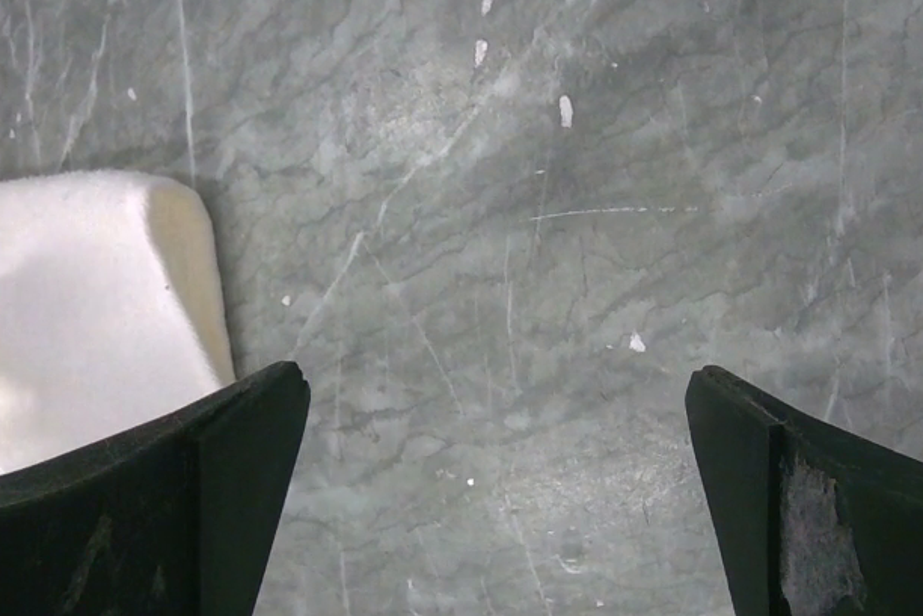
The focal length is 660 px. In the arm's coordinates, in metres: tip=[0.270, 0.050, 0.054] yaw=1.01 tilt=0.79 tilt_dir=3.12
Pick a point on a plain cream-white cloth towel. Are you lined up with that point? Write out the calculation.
Plain cream-white cloth towel: pixel (49, 338)
Spot straight below the gripper: (578, 331)
Gap right in the image ≈ -0.265 m
Gap up in the image ≈ -0.034 m
Image right, in the arm's axes = (cos(yaw), sin(yaw)) = (cos(1.01), sin(1.01)) = (0.532, 0.847)
Image up, in the arm's axes = (-sin(yaw), cos(yaw)) = (-0.847, 0.532)
Move = gap right × image right + gap up × image up = -0.265 × (0.532, 0.847) + (-0.034) × (-0.847, 0.532) = (-0.112, -0.243) m
Target = tip + move = (0.270, 0.050) + (-0.112, -0.243) = (0.158, -0.193) m
Distance to move = √((-0.112)² + (-0.243)²) = 0.268 m
Lined up (within 0.02 m)? 0.268 ≥ 0.02, so no
